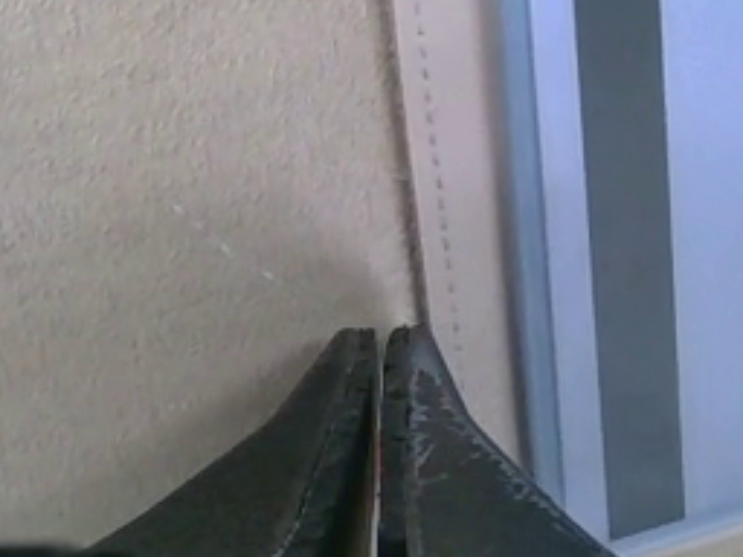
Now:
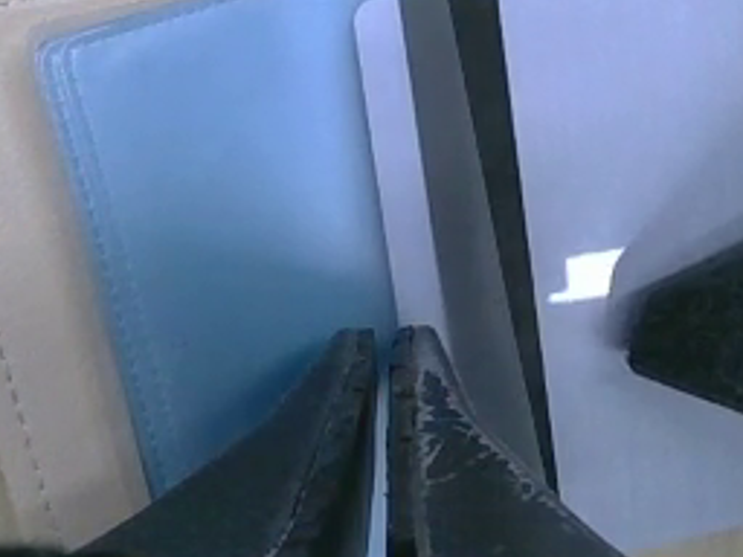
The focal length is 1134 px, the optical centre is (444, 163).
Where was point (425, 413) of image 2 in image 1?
on the gripper
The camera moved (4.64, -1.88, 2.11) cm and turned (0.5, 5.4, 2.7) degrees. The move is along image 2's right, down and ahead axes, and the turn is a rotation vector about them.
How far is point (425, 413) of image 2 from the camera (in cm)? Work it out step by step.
Match in image 1: it moves with the camera, so can't triangulate
Depth ≈ 10.9 cm
